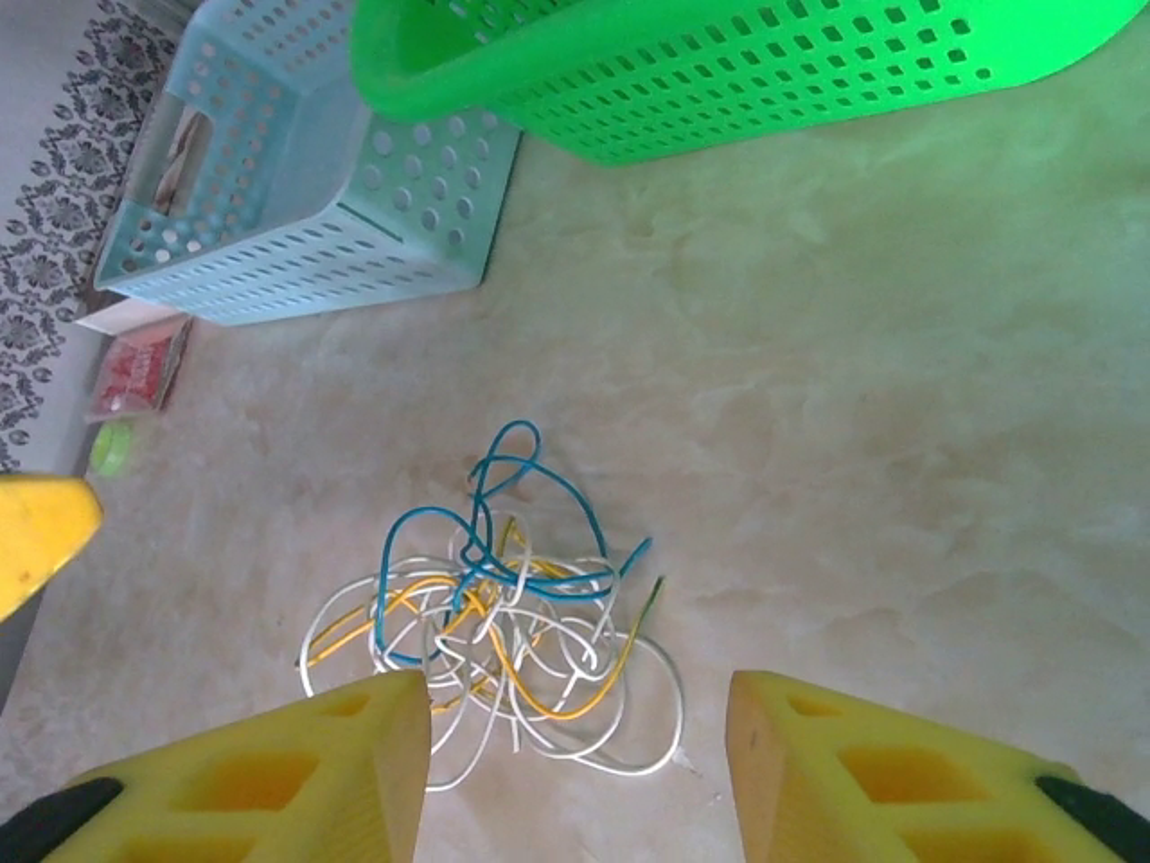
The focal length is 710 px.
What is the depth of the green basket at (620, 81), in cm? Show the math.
Real size ≈ 20.2 cm
Edges: (356, 81), (1026, 81)
Apparent size = 1026 - 356 = 670 px
Distance = focal length × real size / apparent size = 710 × 20.2 / 670 = 21.4 cm
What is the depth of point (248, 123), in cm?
50.0
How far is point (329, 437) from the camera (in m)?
0.370
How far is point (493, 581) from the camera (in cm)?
25.4
